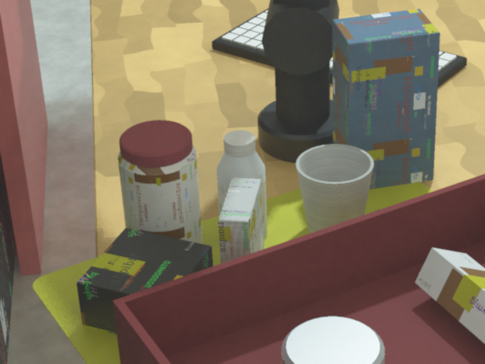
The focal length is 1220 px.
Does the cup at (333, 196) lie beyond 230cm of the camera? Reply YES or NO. NO
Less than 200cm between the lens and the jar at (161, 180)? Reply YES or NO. YES
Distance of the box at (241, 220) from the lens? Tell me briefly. Somewhere near 108cm.
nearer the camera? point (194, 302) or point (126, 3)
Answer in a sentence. Point (194, 302) is nearer the lens.
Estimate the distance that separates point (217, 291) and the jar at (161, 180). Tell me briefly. Around 13cm, point to point.
